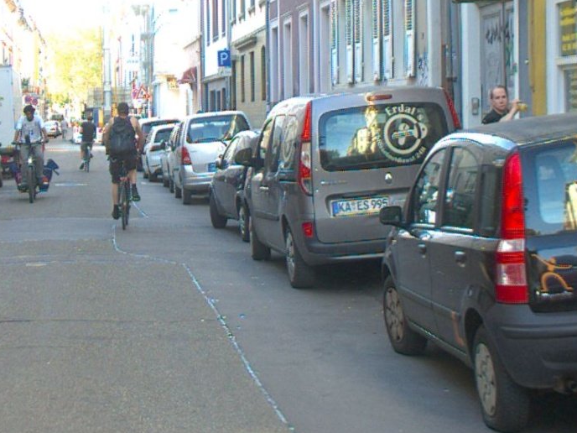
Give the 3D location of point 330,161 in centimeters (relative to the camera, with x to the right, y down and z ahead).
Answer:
(37, -48, 1245)

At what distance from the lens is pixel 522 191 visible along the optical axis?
7.03 meters

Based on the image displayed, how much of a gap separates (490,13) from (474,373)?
11.7 meters

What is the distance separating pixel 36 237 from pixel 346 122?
6610 millimetres

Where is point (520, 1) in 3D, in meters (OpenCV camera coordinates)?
(2.96, -2.63, 17.51)

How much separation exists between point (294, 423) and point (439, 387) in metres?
1.34

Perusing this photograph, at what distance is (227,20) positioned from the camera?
51.9 meters

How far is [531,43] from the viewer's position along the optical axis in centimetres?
1705

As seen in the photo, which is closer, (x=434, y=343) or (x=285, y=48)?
(x=434, y=343)

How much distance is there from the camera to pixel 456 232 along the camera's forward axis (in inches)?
307

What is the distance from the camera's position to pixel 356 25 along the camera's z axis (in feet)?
92.2

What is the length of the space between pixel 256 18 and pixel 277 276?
102 feet

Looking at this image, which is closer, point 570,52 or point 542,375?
point 542,375

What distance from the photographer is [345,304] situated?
38.4 feet

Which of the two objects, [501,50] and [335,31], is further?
[335,31]

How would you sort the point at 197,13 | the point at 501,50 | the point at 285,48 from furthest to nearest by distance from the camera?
the point at 197,13 > the point at 285,48 > the point at 501,50

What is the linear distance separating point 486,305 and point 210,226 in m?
13.2

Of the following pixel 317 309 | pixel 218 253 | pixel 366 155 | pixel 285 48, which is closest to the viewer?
pixel 317 309

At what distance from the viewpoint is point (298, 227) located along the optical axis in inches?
499

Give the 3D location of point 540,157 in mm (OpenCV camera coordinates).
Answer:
(1288, -294, 7086)

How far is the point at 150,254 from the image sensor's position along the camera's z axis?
15690mm

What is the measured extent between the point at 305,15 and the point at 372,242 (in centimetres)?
2266

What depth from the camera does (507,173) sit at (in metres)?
7.17
